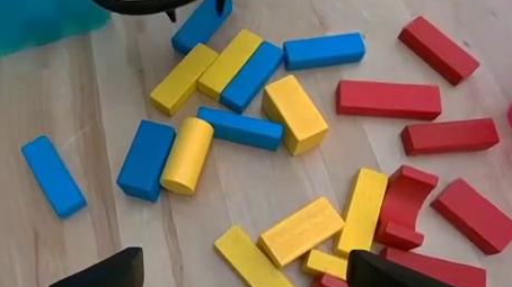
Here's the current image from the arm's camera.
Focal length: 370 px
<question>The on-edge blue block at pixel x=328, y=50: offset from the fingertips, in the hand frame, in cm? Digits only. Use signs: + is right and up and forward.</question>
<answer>(9.8, 6.7, 28.2)</answer>
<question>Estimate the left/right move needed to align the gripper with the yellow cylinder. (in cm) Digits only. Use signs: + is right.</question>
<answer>-2.9</answer>
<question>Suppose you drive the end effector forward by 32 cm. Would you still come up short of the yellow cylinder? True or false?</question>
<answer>False</answer>
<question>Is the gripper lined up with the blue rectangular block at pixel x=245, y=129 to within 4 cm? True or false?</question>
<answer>True</answer>
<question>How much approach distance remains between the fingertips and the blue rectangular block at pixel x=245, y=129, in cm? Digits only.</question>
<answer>21.9</answer>
